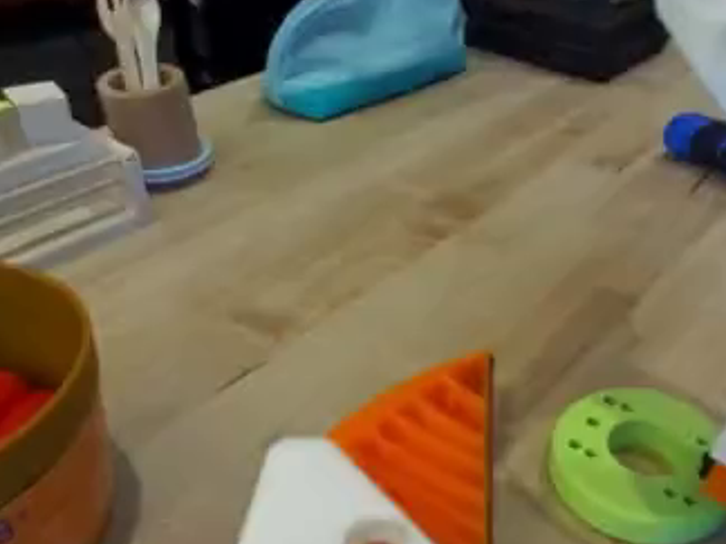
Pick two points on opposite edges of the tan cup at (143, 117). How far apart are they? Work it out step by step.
Real size ≈ 5.6 cm
Endpoints: (108, 126), (191, 106)
Apparent size = √((191 − 108)² + (126 − 106)²) = 85 px
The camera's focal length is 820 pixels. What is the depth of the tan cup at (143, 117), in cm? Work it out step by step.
Distance from the camera = focal length × real size / apparent size = 820 × 5.6 / 85 = 54.0 cm
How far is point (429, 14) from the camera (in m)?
0.752
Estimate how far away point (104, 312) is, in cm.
46.6
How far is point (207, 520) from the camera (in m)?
0.355
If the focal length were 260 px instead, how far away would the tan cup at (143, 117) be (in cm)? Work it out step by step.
Distance from the camera = focal length × real size / apparent size = 260 × 5.6 / 85 = 17.1 cm
